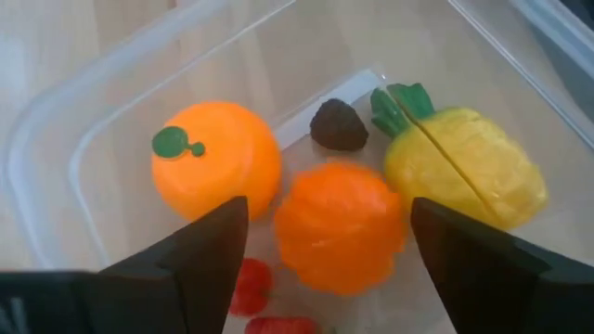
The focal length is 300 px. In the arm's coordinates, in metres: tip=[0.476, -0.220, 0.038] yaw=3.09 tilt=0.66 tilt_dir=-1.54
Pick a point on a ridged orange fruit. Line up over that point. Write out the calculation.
Ridged orange fruit: pixel (339, 227)
Spot straight below the gripper: (325, 216)
Gap right in the image: about 0.005 m
Gap up in the image: about -0.004 m
Image right, in the arm's axes = (cos(yaw), sin(yaw)) = (cos(3.09), sin(3.09)) = (-0.999, 0.052)
Image up, in the arm's axes = (-sin(yaw), cos(yaw)) = (-0.052, -0.999)
Move = gap right * image right + gap up * image up = 0.005 * (-0.999, 0.052) + (-0.004) * (-0.052, -0.999) = (-0.005, 0.004) m
New position = tip + move = (0.476, -0.220) + (-0.005, 0.004) = (0.471, -0.216) m
Length of the move = sqrt((-0.005)^2 + 0.004^2) = 0.006 m
Lined up before the move (within 0.02 m)? 0.006 < 0.02, so yes
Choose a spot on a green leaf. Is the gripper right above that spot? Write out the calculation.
Green leaf: pixel (170, 142)
Spot straight below the gripper: (325, 216)
Gap right in the image: about -0.056 m
Gap up in the image: about 0.026 m
Image right, in the arm's axes = (cos(yaw), sin(yaw)) = (cos(3.09), sin(3.09)) = (-0.999, 0.052)
Image up, in the arm's axes = (-sin(yaw), cos(yaw)) = (-0.052, -0.999)
Move = gap right * image right + gap up * image up = -0.056 * (-0.999, 0.052) + 0.026 * (-0.052, -0.999) = (0.055, -0.029) m
New position = tip + move = (0.476, -0.220) + (0.055, -0.029) = (0.531, -0.249) m
Length of the move = sqrt(0.055^2 + (-0.029)^2) = 0.062 m
Lined up (within 0.02 m)? 0.062 >= 0.02, so no
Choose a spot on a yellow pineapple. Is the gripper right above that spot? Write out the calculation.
Yellow pineapple: pixel (464, 161)
Spot straight below the gripper: (325, 216)
Gap right in the image: about 0.049 m
Gap up in the image: about 0.018 m
Image right, in the arm's axes = (cos(yaw), sin(yaw)) = (cos(3.09), sin(3.09)) = (-0.999, 0.052)
Image up, in the arm's axes = (-sin(yaw), cos(yaw)) = (-0.052, -0.999)
Move = gap right * image right + gap up * image up = 0.049 * (-0.999, 0.052) + 0.018 * (-0.052, -0.999) = (-0.050, -0.015) m
New position = tip + move = (0.476, -0.220) + (-0.050, -0.015) = (0.426, -0.235) m
Length of the move = sqrt((-0.050)^2 + (-0.015)^2) = 0.052 m
Lined up (within 0.02 m)? 0.052 >= 0.02, so no
